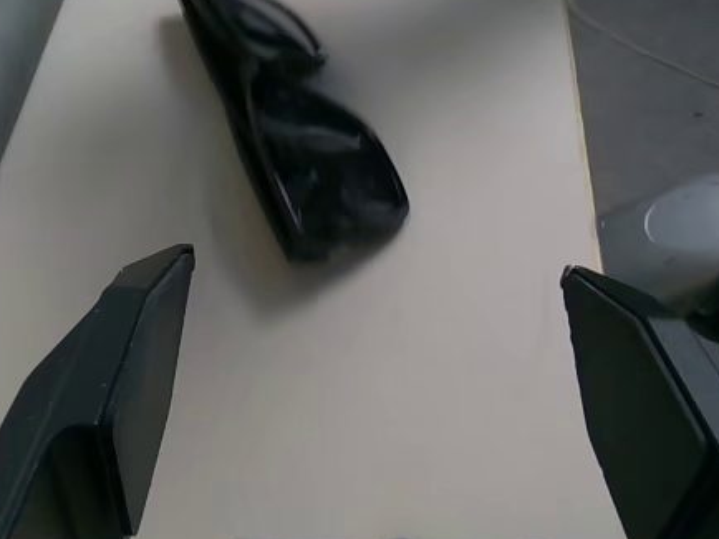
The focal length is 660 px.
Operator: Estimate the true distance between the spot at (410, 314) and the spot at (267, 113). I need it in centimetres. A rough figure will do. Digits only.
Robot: 8
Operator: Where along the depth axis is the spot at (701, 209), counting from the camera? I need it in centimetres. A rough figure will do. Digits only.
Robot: 43
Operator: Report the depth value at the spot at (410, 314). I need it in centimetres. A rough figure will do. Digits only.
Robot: 19
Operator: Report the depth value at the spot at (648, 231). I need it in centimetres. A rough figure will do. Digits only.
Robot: 44
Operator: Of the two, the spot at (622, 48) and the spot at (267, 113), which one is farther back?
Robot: spot at (622, 48)
